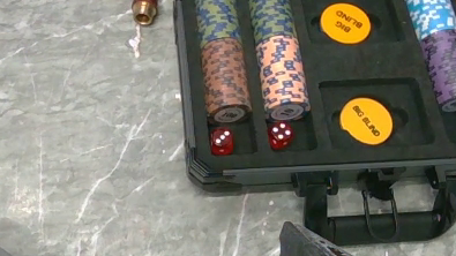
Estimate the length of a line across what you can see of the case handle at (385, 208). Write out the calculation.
Actual size ≈ 5.4 cm
Edge pixels: (384, 180), (387, 242)
Apparent size = √((387 − 384)² + (242 − 180)²) = 62 px
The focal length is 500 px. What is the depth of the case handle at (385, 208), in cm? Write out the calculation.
Depth = focal length × actual size ÷ apparent size = 500 × 5.4 ÷ 62 = 43.5 cm
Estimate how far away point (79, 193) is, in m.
0.463
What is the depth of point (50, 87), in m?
0.503
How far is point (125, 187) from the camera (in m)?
0.465
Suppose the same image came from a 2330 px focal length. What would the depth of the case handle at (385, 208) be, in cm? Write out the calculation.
Depth = focal length × actual size ÷ apparent size = 2330 × 5.4 ÷ 62 = 202.9 cm
